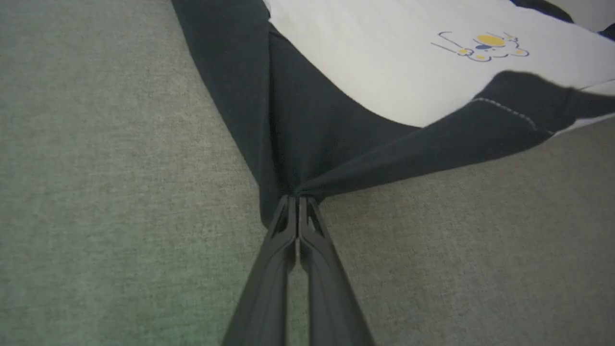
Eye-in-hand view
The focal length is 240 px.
Work out how far the garment seen at 385,81 is from the camera's viewpoint. A rough figure will do. Roughly 0.18 m from the viewpoint.
Depth of the spot at pixel 448,264 from the viewer? A rough figure will do. Depth: 0.14 m.
Does the spot at pixel 131,142 appear closer to the camera than the spot at pixel 545,190 in this picture? (yes/no) Yes
For the spot at pixel 517,330 and the spot at pixel 161,318, how much farther from the camera is the first? A rough figure will do. 0.03 m, approximately.
camera to the spot at pixel 272,201 distance pls
A rough figure will do. 0.12 m.
Quick one: depth of the spot at pixel 560,328? A rough figure will do. 0.14 m or so.
How distant is the garment seen at 385,81 from the spot at pixel 131,142? A rough figure will do. Roughly 0.17 m in a straight line.
